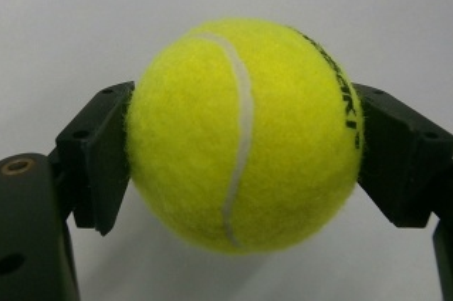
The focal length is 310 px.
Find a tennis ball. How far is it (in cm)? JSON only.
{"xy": [244, 118], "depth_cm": 7.4}
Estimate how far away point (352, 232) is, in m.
0.153
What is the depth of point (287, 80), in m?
0.077
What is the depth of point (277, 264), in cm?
14.4
